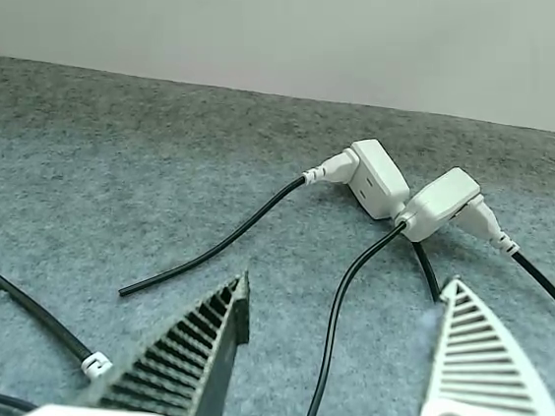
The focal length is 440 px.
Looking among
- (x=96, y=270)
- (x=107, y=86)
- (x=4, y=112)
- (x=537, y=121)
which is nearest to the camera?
(x=96, y=270)

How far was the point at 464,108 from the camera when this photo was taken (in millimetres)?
408

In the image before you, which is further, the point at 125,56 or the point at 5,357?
the point at 125,56

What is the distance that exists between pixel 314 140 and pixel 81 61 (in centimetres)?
21.3

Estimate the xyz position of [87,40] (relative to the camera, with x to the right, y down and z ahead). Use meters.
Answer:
(-0.158, -0.139, 0.374)

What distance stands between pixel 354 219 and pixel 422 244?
0.04 m

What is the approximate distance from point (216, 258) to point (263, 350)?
0.200 ft

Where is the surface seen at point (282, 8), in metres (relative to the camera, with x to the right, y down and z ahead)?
(0.004, -0.158, 0.357)

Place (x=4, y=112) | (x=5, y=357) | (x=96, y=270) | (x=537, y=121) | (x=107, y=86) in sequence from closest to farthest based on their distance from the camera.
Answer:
(x=5, y=357) < (x=96, y=270) < (x=4, y=112) < (x=107, y=86) < (x=537, y=121)

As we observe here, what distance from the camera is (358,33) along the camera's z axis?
36.9cm

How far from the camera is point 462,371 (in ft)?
0.31

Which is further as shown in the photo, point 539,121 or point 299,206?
point 539,121

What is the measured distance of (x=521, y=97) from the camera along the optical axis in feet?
1.32

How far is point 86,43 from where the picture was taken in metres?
0.38

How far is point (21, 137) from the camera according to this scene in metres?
0.30

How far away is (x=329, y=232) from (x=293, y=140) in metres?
0.10

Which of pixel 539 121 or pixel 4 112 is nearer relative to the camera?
pixel 4 112

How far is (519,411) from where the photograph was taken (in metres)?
0.08

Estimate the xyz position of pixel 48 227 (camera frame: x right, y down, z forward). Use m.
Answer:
(-0.124, 0.011, 0.242)

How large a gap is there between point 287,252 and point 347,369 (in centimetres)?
7.5

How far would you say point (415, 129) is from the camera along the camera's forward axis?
0.38 meters

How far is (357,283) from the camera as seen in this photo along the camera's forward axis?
242 millimetres

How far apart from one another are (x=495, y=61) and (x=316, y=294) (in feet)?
0.92
